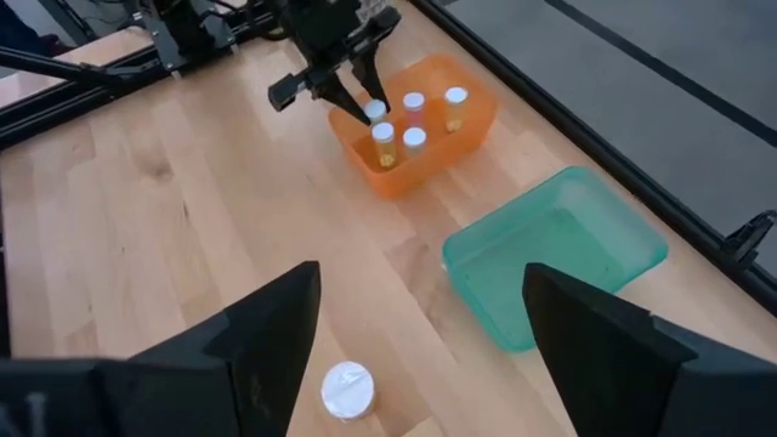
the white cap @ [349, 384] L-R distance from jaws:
left by 4 centimeters
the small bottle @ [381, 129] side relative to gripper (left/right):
left
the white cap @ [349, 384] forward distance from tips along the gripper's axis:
17 centimeters
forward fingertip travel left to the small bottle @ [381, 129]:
40 centimeters
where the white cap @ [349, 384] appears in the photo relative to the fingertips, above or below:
below
